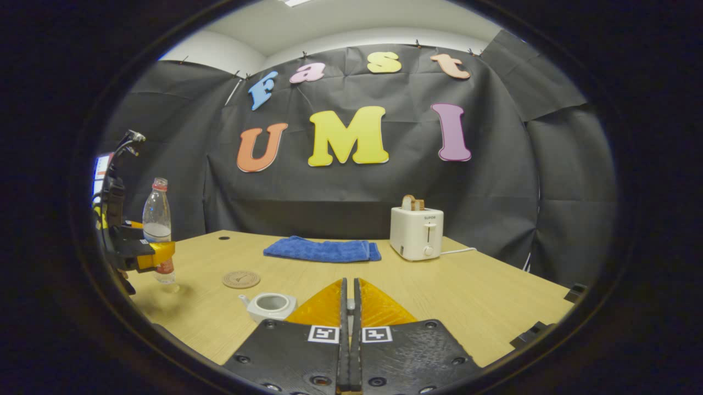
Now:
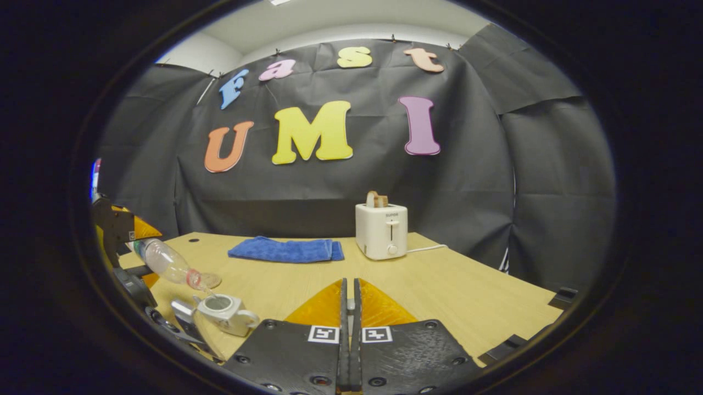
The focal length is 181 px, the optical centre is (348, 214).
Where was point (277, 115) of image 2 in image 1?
[312, 118]
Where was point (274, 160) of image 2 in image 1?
[311, 162]
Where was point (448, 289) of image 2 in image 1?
[480, 288]
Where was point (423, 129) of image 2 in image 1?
[455, 135]
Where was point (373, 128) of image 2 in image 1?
[408, 134]
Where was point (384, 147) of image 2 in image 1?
[418, 153]
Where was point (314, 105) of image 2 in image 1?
[349, 109]
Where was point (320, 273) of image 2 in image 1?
[359, 272]
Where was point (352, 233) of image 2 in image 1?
[387, 236]
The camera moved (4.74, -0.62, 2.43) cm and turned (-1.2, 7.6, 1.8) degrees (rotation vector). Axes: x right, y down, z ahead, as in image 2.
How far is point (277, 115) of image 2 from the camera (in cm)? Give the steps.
In image 1: (312, 118)
Lens distortion: too large to triangulate
Depth by eye ≈ 71.6 cm
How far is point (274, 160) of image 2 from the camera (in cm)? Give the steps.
In image 1: (311, 162)
Lens distortion: too large to triangulate
Depth by eye ≈ 74.9 cm
